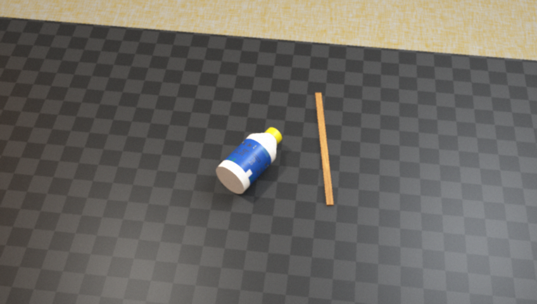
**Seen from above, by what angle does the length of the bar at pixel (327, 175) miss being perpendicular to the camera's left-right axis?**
2°

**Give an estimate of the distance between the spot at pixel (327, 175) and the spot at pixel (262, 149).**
12.4 centimeters

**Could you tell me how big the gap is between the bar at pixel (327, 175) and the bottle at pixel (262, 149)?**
7.3 centimeters

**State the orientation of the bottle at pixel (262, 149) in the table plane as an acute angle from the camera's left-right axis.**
53°

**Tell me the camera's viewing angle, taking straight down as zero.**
38°

